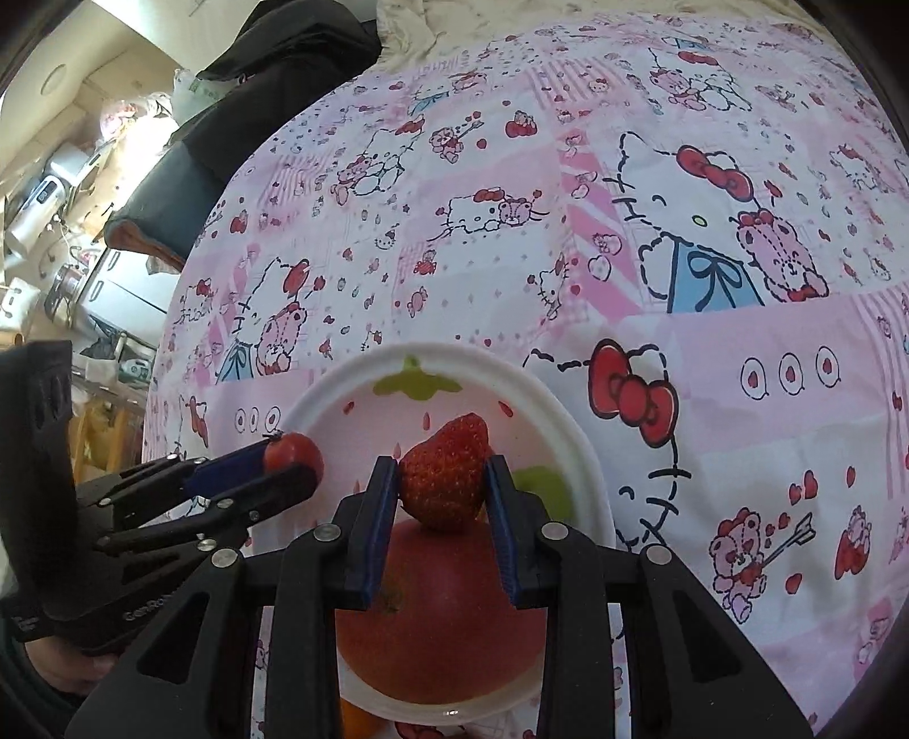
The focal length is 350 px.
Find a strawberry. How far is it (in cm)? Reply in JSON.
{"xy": [443, 470], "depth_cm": 10.7}
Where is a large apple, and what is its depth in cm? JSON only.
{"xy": [440, 635], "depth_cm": 8.3}
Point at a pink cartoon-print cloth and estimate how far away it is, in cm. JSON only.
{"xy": [664, 214], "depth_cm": 14.0}
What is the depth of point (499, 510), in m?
0.089
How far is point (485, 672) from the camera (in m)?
0.081
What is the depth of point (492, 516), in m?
0.095
